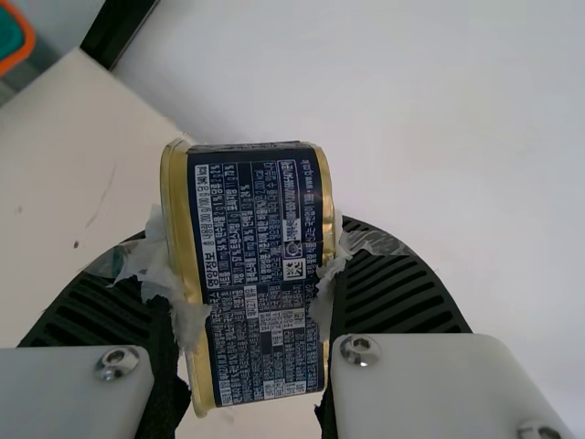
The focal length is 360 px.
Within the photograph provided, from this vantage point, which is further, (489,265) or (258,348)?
(489,265)

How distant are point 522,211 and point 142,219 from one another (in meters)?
0.56

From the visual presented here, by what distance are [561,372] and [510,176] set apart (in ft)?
2.39

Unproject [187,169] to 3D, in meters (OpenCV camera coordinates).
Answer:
(-0.028, -0.012, 0.097)

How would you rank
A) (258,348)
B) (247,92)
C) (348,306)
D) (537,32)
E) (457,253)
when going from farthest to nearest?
(457,253), (247,92), (537,32), (258,348), (348,306)

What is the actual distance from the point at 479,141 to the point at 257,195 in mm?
479

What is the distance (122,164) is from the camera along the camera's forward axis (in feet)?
1.40

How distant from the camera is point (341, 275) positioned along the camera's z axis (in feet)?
0.33

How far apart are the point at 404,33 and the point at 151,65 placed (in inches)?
13.69

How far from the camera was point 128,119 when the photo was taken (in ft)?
1.48

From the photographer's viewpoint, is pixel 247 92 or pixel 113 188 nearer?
pixel 113 188

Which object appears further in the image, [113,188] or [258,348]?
[113,188]

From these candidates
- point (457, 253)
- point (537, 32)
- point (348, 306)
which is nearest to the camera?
point (348, 306)

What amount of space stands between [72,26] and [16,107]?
18.8cm

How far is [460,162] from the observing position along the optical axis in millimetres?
520

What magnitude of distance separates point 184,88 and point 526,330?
0.88 metres

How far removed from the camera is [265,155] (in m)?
0.10

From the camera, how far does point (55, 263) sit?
342 mm

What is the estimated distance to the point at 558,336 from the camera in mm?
793

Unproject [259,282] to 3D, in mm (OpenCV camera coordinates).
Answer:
(-10, 20, 105)

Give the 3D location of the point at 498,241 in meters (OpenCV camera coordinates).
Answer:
(0.358, 0.049, 0.615)

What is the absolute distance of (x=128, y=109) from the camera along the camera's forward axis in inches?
17.95

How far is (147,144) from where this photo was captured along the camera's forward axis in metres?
0.46
